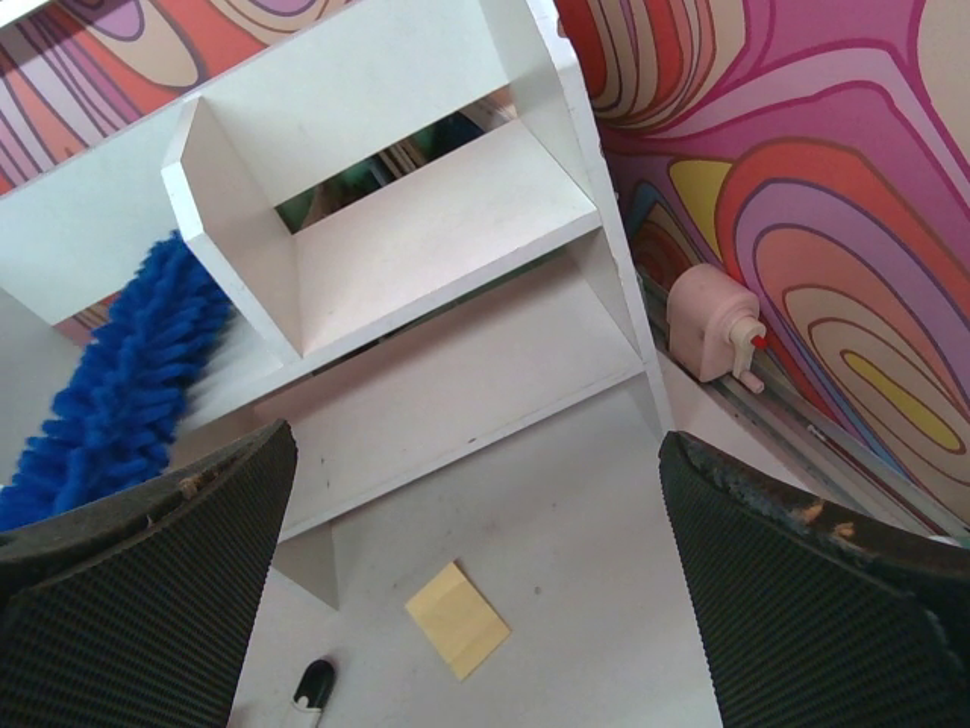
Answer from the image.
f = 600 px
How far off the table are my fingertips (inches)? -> about 12.7 inches
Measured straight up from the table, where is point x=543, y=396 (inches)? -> about 4.8 inches
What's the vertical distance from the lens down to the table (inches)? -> about 17.1 inches
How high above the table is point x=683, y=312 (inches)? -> about 1.9 inches
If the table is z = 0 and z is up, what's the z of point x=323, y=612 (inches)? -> about 0.0 inches
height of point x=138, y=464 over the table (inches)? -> about 10.5 inches
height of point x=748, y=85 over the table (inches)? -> about 9.5 inches
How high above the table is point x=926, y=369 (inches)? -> about 3.6 inches
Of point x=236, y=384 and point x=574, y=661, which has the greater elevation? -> point x=236, y=384
